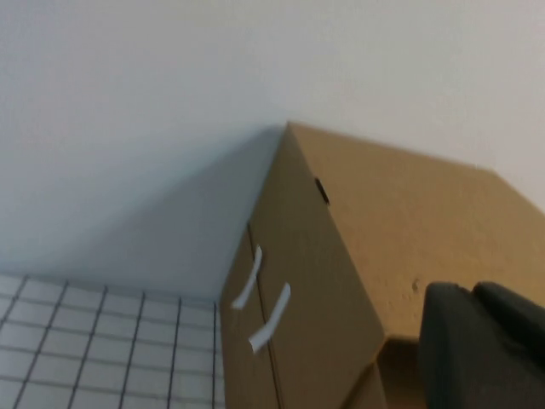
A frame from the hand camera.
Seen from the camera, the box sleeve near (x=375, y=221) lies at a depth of 39.1 centimetres.
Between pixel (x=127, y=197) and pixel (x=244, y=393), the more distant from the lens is pixel (x=127, y=197).
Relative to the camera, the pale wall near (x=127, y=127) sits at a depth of 53.5 centimetres.
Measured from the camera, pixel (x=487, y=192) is 53.0 centimetres away.
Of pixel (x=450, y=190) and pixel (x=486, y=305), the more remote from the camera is pixel (x=450, y=190).
